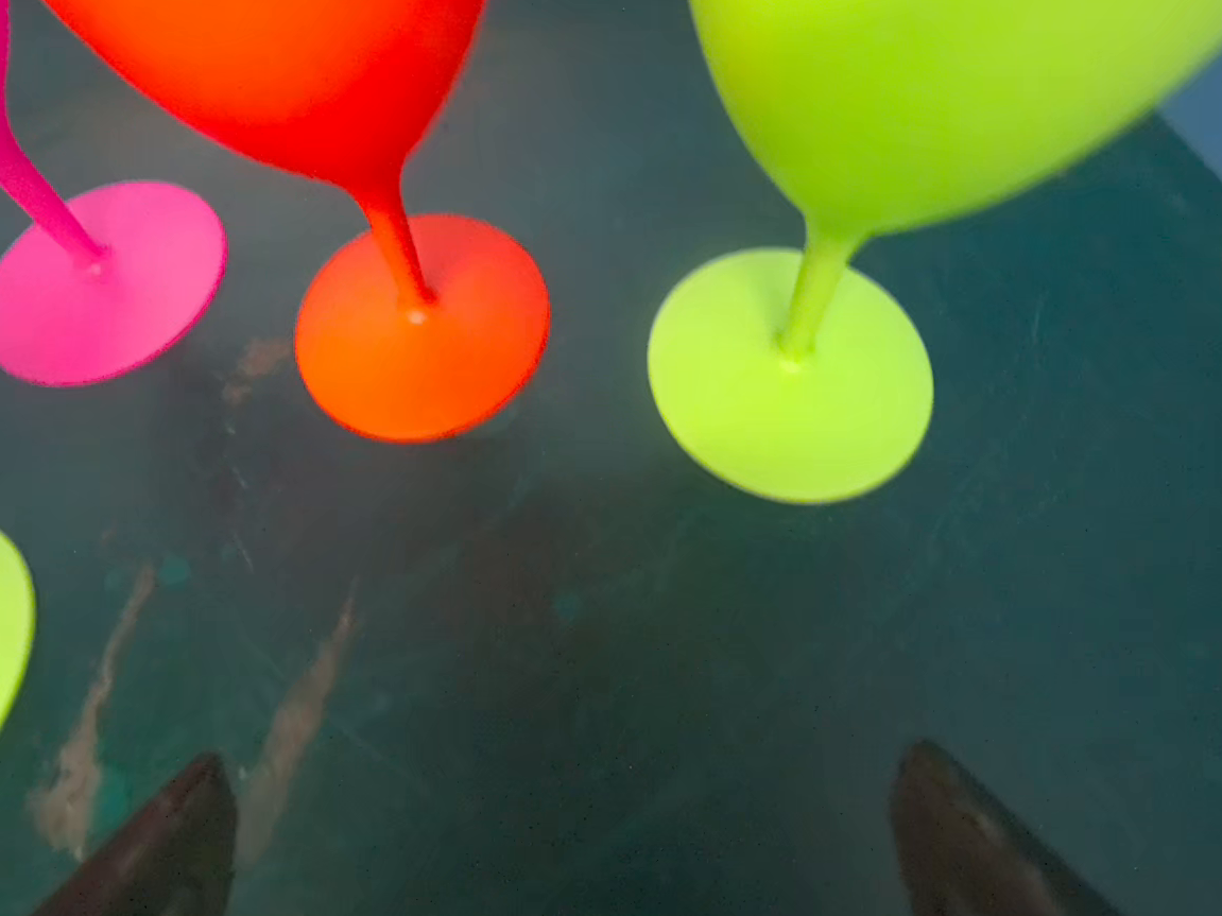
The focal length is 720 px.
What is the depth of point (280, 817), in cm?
14.9
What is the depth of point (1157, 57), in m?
0.08
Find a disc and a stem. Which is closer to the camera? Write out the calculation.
Disc: at (807, 432), depth ≈ 18.4 cm
Stem: at (813, 277), depth ≈ 15.8 cm
Comparison: 15.8 < 18.4
Closer: stem
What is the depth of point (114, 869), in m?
0.07
